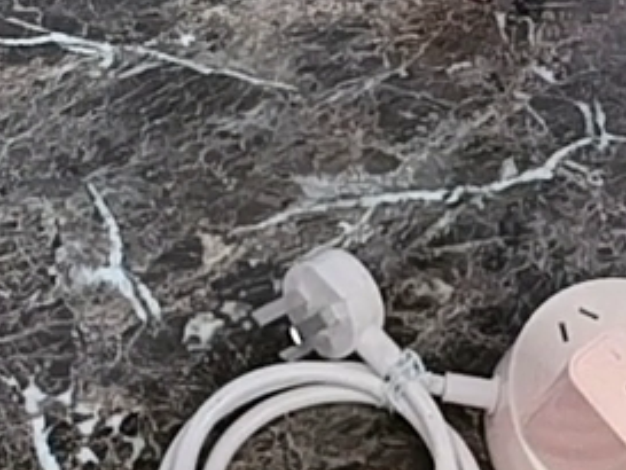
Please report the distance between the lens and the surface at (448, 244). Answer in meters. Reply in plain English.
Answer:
Relative to the camera, the surface at (448, 244) sits at a depth of 0.320 meters.
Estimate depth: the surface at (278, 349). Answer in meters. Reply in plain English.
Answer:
The camera sees the surface at (278, 349) at a depth of 0.284 meters.
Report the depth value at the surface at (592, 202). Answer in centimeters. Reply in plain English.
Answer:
Measured from the camera, the surface at (592, 202) is 34.1 centimeters away.
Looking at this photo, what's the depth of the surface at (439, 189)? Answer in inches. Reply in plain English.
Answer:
In this image, the depth of the surface at (439, 189) is roughly 13.3 inches.
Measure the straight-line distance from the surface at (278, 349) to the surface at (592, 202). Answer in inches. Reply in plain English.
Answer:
The 3D distance between the surface at (278, 349) and the surface at (592, 202) comes to 6.3 inches.
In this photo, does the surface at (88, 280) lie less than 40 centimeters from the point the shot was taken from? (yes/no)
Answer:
Yes
